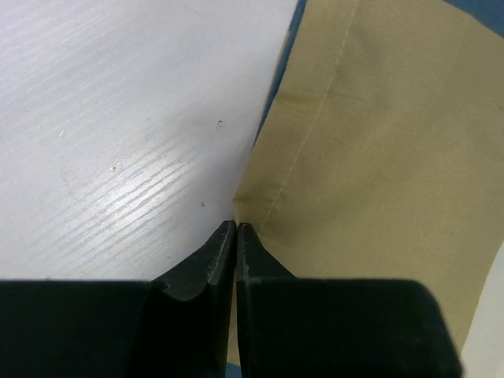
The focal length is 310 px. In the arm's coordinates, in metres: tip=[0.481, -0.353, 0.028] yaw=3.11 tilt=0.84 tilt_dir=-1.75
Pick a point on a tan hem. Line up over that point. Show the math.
Tan hem: at (378, 142)
Where the gripper would land: (237, 228)
Offset right in the image ≈ 0.065 m
Offset up in the image ≈ 0.042 m
Image right, in the arm's axes = (cos(yaw), sin(yaw)) = (cos(3.11), sin(3.11)) = (-1.000, 0.032)
Image up, in the arm's axes = (-sin(yaw), cos(yaw)) = (-0.032, -1.000)
Move = offset right × image right + offset up × image up = 0.065 × (-1.000, 0.032) + 0.042 × (-0.032, -1.000) = (-0.066, -0.040) m
Goal = tip + move = (0.481, -0.353) + (-0.066, -0.040) = (0.415, -0.393) m
Length of the move = √((-0.066)² + (-0.040)²) = 0.077 m
Lined up before the move (within 0.02 m)? 0.077 ≥ 0.02, so no
